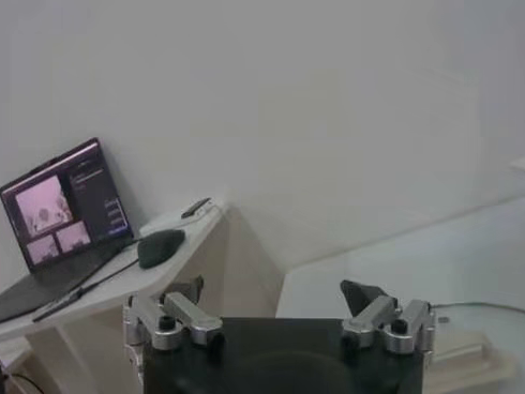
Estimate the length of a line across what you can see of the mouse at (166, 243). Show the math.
Actual size ≈ 8.5 cm
Edges: (139, 257), (185, 234)
Size in the image = √((185 - 139)² + (257 - 234)²) = 51 px
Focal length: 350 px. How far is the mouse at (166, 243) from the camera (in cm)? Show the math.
Depth = focal length · actual size / size in the image = 350 · 8.5 / 51 = 58.3 cm
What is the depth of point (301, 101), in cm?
69.6
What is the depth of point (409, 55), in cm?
62.9
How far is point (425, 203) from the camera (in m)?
0.704
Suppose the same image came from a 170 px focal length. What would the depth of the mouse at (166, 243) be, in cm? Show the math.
Depth = focal length · actual size / size in the image = 170 · 8.5 / 51 = 28.3 cm
